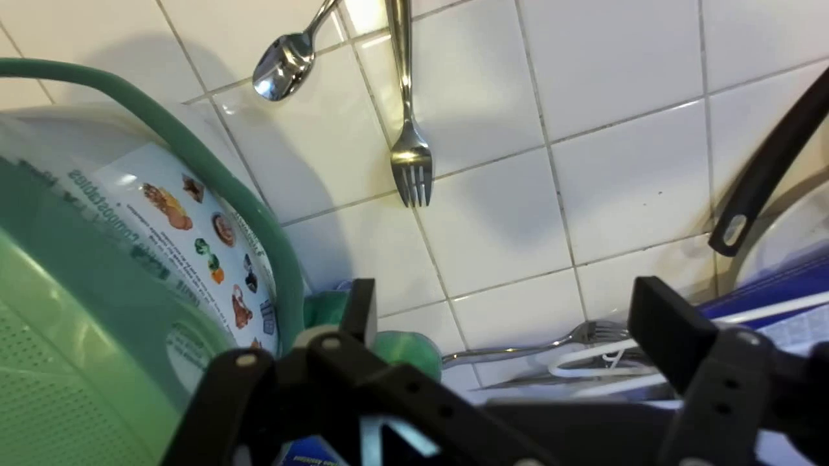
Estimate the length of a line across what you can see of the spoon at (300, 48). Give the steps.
Physical size ≈ 2.4 cm
Edge pixels: (282, 36), (313, 57)
Size in the image = √((313 - 282)² + (57 - 36)²) = 37 px
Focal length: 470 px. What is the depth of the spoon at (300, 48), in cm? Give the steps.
Distance = focal length × physical size / size in the image = 470 × 2.4 / 37 = 30.5 cm
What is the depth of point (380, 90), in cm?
33.9
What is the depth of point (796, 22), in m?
0.313
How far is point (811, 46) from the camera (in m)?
0.320
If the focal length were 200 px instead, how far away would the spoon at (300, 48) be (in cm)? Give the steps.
Distance = focal length × physical size / size in the image = 200 × 2.4 / 37 = 13.0 cm
